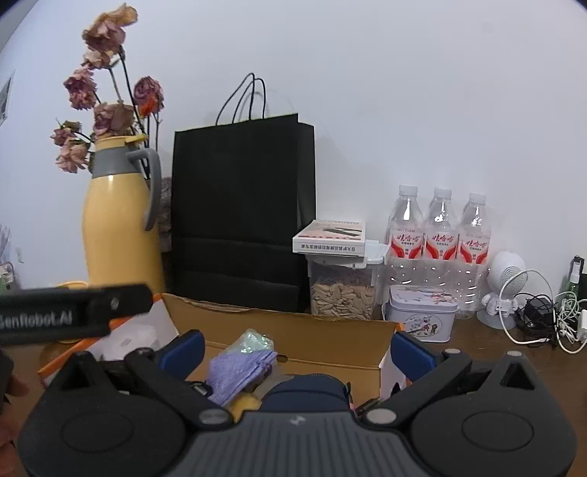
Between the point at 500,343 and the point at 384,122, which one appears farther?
the point at 384,122

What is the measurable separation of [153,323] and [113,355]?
13.7 centimetres

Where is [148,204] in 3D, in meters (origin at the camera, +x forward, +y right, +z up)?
(0.419, -0.234, 0.060)

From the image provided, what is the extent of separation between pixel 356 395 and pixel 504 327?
0.305 m

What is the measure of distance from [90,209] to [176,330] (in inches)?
9.45

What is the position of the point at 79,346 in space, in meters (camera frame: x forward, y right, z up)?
(0.227, -0.233, -0.110)

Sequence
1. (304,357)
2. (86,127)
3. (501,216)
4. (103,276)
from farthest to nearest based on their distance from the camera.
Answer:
(86,127)
(501,216)
(103,276)
(304,357)

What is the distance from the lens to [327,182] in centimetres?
52.6

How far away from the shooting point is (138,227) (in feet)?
1.307

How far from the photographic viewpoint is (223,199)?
0.471 meters

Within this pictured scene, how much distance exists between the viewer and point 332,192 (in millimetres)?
527

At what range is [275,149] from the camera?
1.385 ft

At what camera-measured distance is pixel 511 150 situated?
0.404 metres

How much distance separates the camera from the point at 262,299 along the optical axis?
0.468 m

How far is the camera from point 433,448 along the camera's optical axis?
1.51 inches

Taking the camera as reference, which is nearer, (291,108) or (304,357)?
(304,357)

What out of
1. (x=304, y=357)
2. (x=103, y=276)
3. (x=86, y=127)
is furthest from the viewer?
(x=86, y=127)

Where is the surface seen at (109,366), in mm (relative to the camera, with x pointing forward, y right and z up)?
(74, -62, -41)

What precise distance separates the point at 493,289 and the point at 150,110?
0.639m

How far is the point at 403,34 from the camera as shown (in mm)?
421

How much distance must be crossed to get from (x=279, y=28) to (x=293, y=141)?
12.41 inches

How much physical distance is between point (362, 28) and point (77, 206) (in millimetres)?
967

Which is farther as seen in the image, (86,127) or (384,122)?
(86,127)
